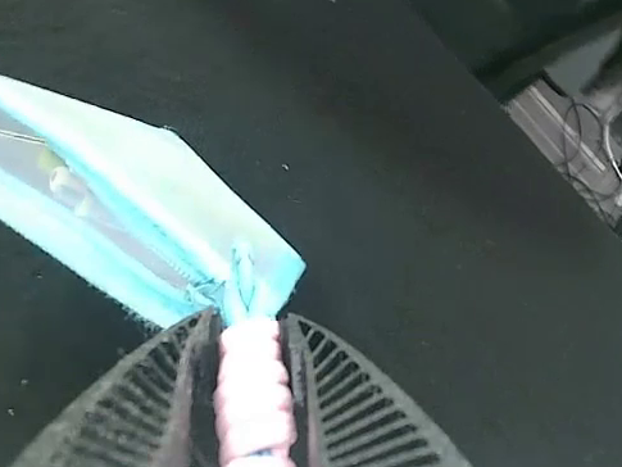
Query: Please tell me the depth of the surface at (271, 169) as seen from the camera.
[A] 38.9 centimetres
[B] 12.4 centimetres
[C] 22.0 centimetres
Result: [A] 38.9 centimetres
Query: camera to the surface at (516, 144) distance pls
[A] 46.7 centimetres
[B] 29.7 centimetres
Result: [A] 46.7 centimetres
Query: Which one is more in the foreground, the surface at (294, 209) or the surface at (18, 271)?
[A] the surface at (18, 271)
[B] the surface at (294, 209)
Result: [A] the surface at (18, 271)
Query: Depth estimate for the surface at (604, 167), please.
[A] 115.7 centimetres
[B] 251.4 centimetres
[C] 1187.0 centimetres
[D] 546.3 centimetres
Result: [A] 115.7 centimetres
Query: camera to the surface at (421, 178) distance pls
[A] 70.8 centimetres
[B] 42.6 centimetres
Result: [B] 42.6 centimetres
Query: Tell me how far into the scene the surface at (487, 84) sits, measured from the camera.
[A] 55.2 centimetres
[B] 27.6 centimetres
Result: [A] 55.2 centimetres
